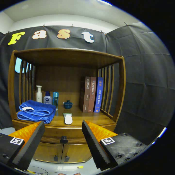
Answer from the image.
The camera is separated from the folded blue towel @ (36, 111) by 30.0 cm.
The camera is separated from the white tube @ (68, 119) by 32.6 cm.
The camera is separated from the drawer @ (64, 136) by 28.4 cm.
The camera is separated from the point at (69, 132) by 29.4 cm.
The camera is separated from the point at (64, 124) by 31.9 cm.
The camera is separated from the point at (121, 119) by 86.0 cm.
